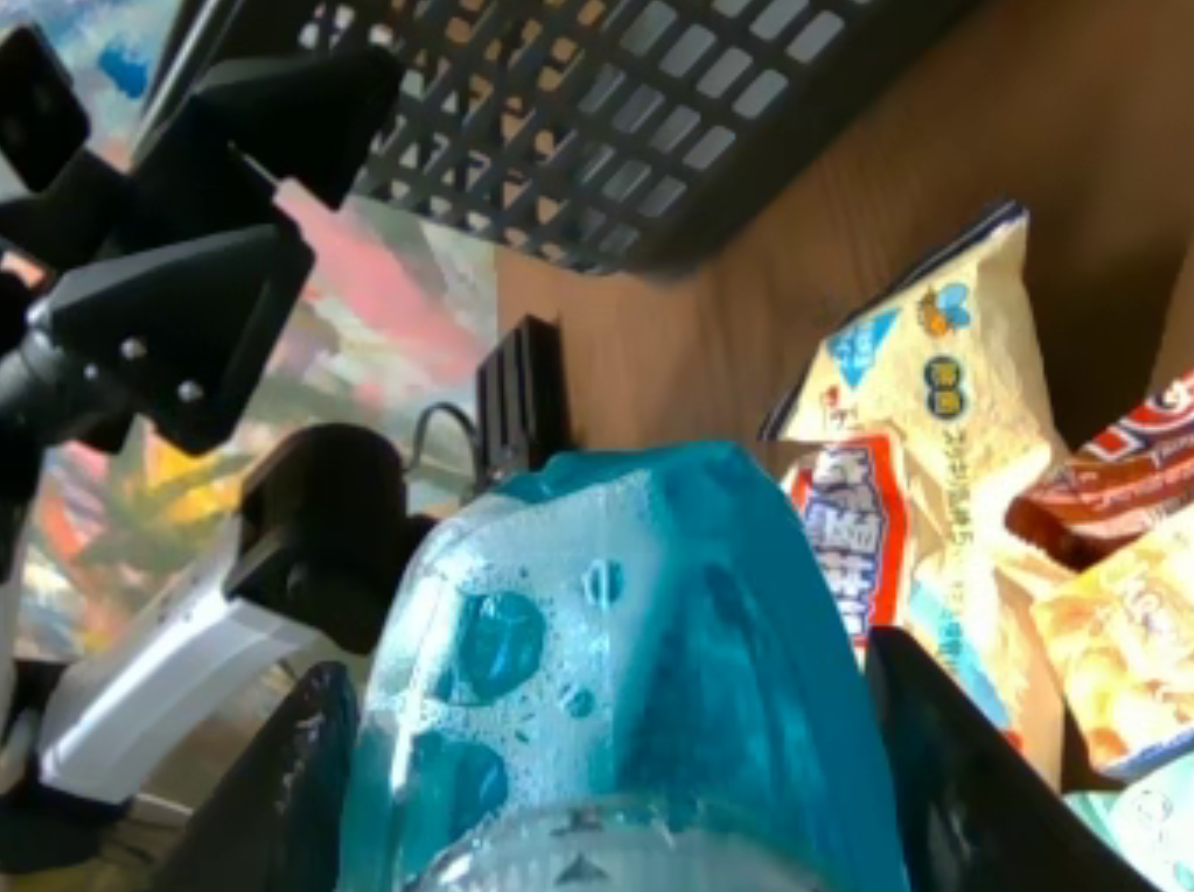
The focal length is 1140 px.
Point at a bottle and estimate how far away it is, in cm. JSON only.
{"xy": [614, 813], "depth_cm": 6.8}
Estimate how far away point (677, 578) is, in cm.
8.3
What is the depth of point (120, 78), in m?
0.996
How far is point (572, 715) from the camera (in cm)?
7.5
